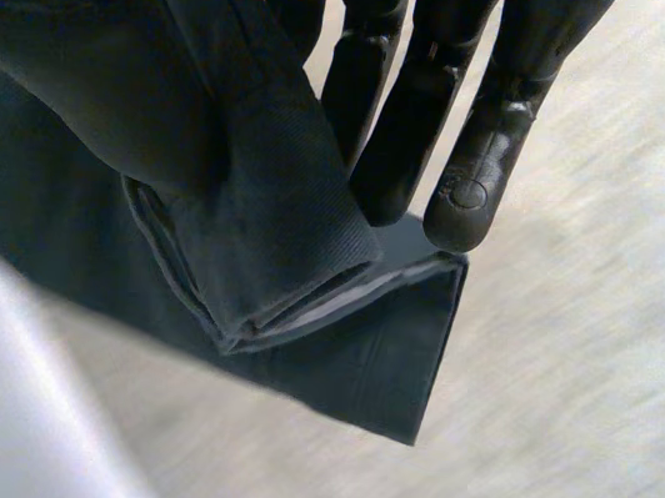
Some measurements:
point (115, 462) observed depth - 55.8 centimeters
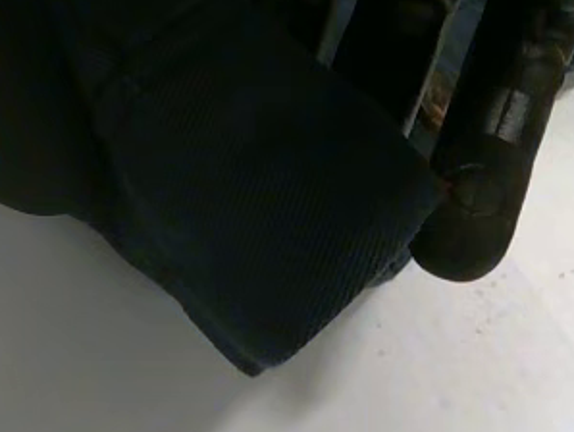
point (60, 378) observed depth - 12.4 centimeters
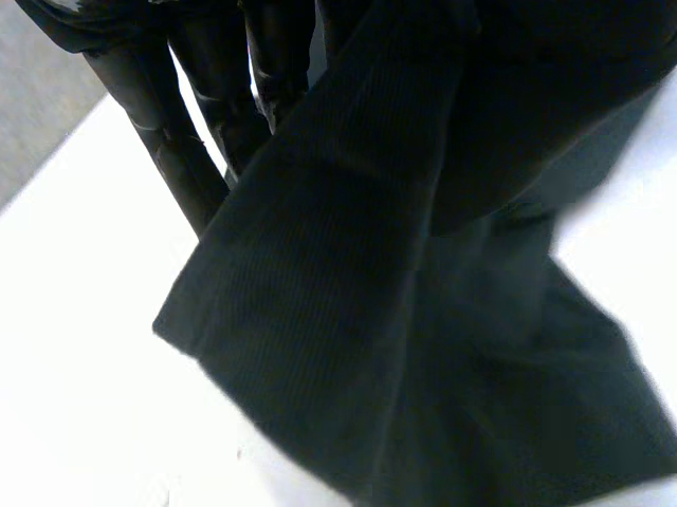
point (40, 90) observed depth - 57.4 centimeters
